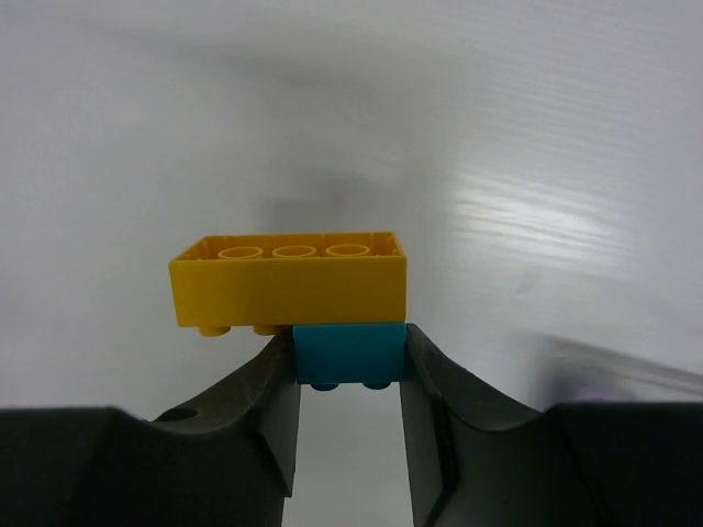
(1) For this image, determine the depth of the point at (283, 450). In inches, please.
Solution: 3.9 inches
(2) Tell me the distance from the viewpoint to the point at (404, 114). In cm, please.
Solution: 18.9 centimetres
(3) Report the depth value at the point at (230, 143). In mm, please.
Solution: 201 millimetres
